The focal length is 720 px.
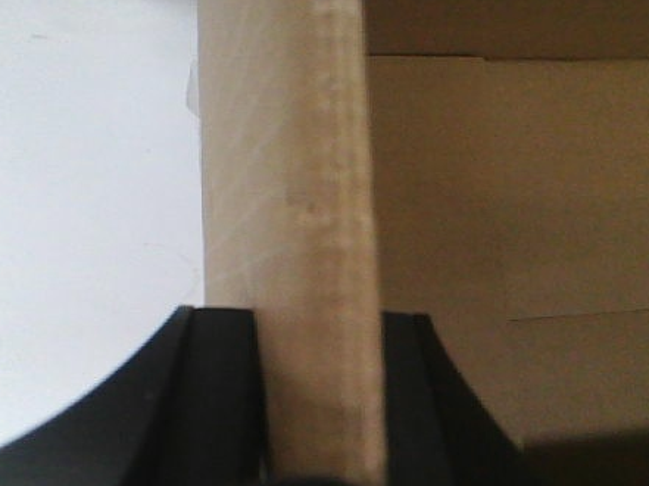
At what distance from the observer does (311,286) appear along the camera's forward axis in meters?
0.084

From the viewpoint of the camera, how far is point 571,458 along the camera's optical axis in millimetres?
350

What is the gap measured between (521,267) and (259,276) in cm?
27.8

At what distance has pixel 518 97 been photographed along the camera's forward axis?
1.242ft

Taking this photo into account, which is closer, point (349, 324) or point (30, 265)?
point (349, 324)

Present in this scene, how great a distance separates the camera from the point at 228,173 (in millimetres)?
144

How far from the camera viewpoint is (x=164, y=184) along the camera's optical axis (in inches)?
21.39

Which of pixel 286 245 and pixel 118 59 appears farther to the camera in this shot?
pixel 118 59

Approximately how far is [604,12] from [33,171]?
401 mm

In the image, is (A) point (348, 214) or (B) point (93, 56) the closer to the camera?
(A) point (348, 214)

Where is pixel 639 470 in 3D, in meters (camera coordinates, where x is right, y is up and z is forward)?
(0.146, -0.105, 0.355)

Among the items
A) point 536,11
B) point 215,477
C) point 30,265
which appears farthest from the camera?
point 30,265

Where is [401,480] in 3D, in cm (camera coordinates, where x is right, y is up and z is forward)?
(0.8, -2.4, 7.6)

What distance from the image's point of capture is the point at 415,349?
99 mm

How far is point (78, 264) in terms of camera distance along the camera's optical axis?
503 mm

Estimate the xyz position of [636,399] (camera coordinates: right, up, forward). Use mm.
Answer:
(149, -75, 364)

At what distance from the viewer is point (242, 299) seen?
123 millimetres

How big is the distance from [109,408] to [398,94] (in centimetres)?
30.4

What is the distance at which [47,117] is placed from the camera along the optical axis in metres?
0.554

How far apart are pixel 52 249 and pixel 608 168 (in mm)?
361

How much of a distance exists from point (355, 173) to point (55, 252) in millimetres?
464

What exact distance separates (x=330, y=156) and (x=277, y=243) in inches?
0.71

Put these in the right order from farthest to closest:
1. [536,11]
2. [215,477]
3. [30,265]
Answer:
[30,265] → [536,11] → [215,477]
